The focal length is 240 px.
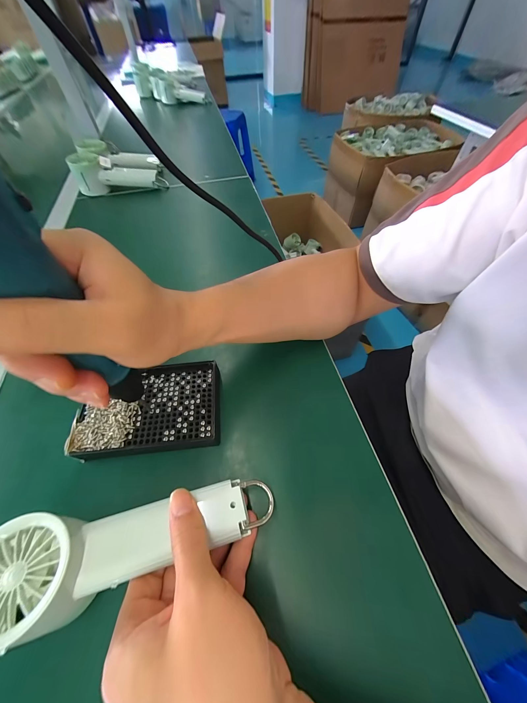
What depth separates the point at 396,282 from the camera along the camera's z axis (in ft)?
0.80

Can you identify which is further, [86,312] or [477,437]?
[477,437]

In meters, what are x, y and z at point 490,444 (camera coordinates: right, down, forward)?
(0.231, 0.094, 0.247)

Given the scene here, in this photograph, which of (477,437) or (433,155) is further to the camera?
(433,155)

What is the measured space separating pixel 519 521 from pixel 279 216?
1264mm

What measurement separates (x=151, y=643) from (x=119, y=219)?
776 mm

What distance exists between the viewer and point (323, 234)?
125.7 centimetres

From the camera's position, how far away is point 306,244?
51.02 inches

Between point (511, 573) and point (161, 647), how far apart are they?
394 millimetres

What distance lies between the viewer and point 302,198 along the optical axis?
44.84 inches

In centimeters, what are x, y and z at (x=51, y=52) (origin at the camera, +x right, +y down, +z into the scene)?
(-55.5, -78.5, 63.8)

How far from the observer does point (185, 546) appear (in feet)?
0.50

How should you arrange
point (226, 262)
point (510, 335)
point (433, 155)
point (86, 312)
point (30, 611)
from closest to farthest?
1. point (86, 312)
2. point (30, 611)
3. point (510, 335)
4. point (226, 262)
5. point (433, 155)

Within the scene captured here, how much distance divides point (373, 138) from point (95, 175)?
193.5 cm

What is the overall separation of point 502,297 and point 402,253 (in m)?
0.09

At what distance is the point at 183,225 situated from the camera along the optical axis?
694 millimetres

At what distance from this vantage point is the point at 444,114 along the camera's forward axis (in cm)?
83.1

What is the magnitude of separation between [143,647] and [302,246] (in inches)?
55.63

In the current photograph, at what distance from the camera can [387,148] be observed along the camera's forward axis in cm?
152.4

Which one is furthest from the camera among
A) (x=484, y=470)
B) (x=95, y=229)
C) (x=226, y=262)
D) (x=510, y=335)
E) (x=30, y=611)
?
(x=226, y=262)

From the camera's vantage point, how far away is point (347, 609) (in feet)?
0.74

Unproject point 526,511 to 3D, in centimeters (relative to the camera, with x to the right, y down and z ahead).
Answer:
(23.7, 14.4, 21.9)

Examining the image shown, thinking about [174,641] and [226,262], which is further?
[226,262]
